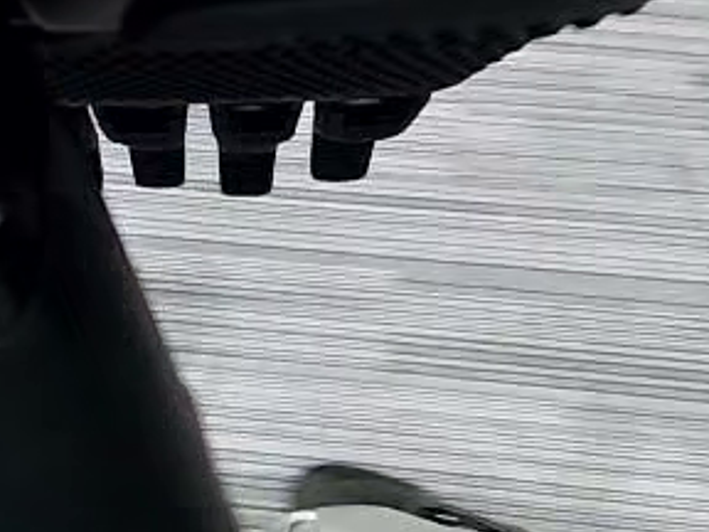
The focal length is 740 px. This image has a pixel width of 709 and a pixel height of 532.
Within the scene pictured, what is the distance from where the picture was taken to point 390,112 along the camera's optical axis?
0.347 feet

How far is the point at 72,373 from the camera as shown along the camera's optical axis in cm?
5.9

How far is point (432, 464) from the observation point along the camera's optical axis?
624 millimetres

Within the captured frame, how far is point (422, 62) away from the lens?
0.08m

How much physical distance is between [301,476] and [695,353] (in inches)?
13.47

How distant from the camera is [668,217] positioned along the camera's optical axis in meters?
0.71

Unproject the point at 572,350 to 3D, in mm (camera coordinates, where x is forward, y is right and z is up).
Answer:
(668, 176, -73)

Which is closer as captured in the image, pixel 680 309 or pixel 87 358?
pixel 87 358

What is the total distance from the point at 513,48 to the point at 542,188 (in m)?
0.64

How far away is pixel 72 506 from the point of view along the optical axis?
6.3 cm

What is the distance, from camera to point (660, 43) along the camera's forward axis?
74.7cm

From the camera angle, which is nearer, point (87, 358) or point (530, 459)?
point (87, 358)

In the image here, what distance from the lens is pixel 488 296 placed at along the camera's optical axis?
66.8cm

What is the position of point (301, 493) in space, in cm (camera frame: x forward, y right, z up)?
(59.8, -4.3, -18.6)

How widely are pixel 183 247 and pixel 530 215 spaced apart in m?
0.30

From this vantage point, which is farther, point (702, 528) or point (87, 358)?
point (702, 528)

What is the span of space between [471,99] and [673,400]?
30.5cm

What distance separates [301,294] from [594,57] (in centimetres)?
33.7

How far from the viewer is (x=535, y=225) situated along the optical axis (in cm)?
69.1

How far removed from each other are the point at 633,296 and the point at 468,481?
0.21 m

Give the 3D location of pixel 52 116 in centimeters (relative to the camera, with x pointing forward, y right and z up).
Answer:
(6.0, -2.5, 1.3)
